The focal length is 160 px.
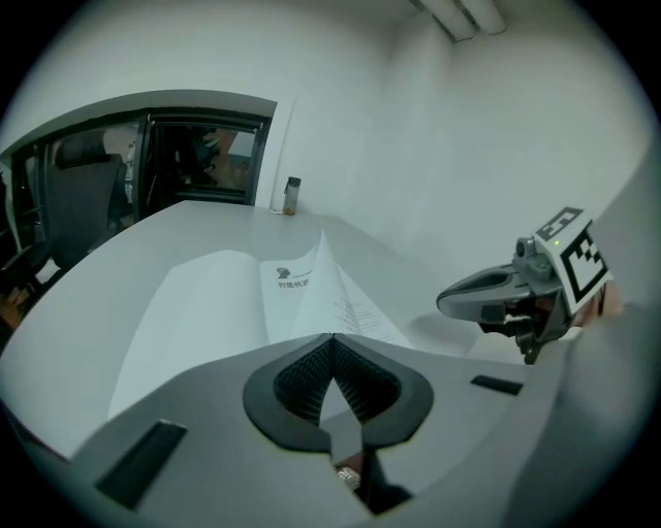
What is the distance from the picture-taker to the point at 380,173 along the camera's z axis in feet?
2.613

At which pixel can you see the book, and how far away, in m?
[279,294], 0.230 m

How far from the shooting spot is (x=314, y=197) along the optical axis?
0.957m

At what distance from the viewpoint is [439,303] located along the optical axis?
0.159 m

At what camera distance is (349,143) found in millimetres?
867

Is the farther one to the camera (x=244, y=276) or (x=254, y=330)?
(x=244, y=276)

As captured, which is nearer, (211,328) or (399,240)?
(211,328)

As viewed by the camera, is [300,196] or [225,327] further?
[300,196]

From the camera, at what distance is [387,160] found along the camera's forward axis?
2.449ft

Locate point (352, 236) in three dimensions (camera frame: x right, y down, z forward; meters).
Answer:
(0.095, -0.107, 0.693)

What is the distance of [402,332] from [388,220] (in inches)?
26.19

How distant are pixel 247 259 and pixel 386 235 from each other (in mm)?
700

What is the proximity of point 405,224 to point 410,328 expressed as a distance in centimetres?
70.0

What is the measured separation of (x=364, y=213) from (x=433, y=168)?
0.484m

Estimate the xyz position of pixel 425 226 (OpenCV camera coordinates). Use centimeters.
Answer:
(49.6, -18.2, 74.8)

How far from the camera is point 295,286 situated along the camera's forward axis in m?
0.257

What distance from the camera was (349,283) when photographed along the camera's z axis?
0.321 meters

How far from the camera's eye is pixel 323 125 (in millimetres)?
760
